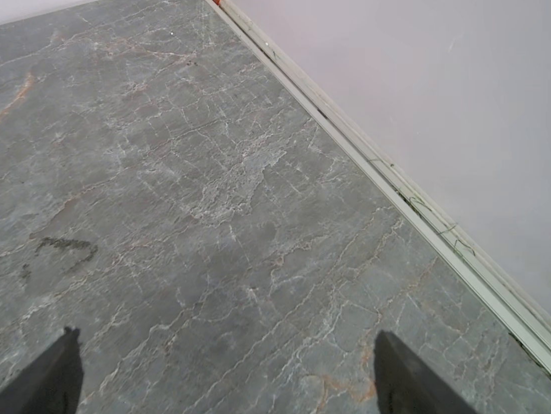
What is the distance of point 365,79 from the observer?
32.1cm

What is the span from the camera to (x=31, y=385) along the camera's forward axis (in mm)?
72

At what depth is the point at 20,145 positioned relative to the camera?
0.252m

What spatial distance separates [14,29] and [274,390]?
16.49 inches

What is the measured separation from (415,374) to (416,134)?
0.253 meters

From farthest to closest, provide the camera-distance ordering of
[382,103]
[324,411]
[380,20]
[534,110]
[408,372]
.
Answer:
[382,103], [380,20], [534,110], [324,411], [408,372]

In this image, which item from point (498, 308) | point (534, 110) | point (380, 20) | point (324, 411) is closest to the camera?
point (324, 411)

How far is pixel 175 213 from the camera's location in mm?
247

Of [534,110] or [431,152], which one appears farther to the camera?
[431,152]

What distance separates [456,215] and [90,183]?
0.297m

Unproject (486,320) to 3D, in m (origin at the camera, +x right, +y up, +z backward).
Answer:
(0.130, -0.064, -0.245)

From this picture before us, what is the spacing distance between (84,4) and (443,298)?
17.91 inches

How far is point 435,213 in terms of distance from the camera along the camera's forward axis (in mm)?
318

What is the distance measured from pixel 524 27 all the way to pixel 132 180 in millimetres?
275

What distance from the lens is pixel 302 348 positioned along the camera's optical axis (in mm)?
219

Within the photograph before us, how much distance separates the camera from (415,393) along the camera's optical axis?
0.273 ft

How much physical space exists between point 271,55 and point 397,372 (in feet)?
1.167

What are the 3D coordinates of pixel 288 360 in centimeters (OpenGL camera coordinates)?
(0.6, -8.3, -21.5)

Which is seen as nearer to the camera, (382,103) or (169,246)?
(169,246)

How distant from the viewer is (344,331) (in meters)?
0.229

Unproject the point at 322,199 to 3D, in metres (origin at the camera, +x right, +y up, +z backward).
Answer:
(0.035, 0.007, -0.271)

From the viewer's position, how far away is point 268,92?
1.049ft

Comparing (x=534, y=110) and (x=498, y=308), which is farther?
(x=498, y=308)
